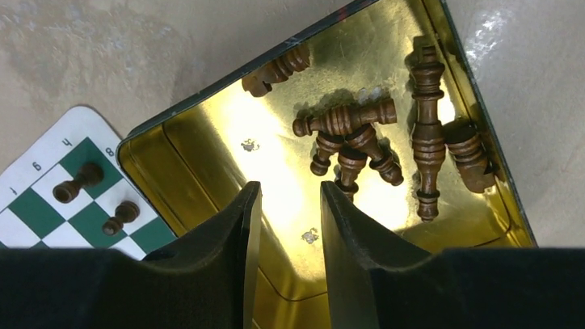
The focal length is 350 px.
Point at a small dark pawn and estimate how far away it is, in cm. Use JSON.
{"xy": [127, 213], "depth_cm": 25.2}
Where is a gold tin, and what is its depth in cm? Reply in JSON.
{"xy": [220, 142], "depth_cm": 22.3}
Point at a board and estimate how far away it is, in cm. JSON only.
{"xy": [14, 217], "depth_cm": 28.2}
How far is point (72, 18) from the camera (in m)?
0.21
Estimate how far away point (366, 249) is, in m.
0.08
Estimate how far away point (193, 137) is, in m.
0.22
